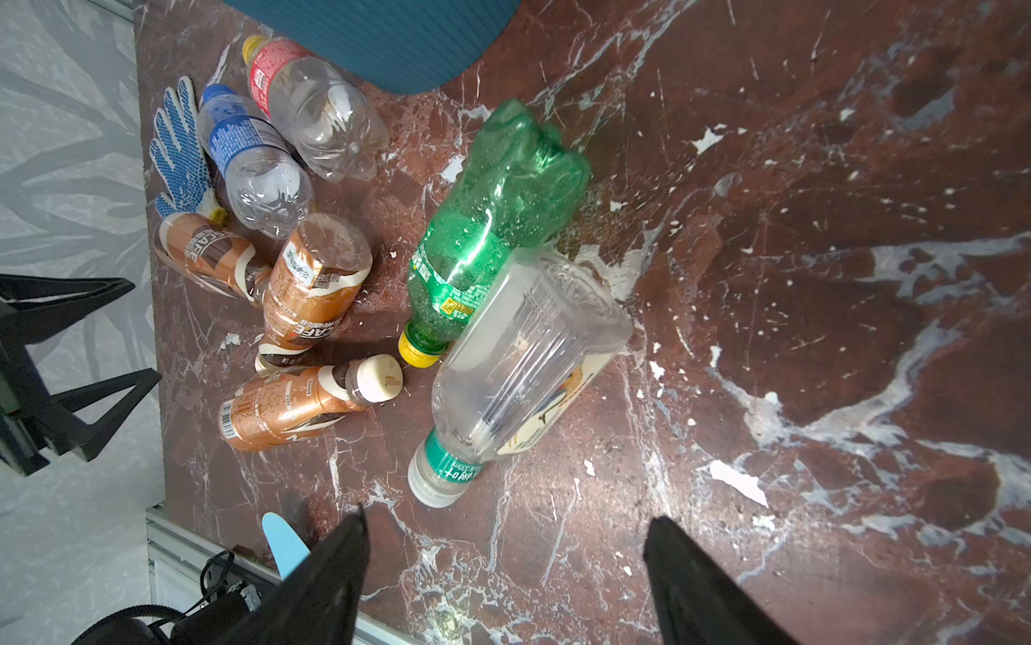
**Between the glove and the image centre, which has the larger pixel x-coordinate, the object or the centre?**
the centre

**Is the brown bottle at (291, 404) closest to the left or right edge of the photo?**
left

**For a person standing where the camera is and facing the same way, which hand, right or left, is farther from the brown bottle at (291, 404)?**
right

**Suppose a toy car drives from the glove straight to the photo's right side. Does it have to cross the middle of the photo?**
yes

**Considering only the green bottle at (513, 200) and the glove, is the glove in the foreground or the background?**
the background

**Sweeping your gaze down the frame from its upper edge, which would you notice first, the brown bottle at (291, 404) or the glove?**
the glove

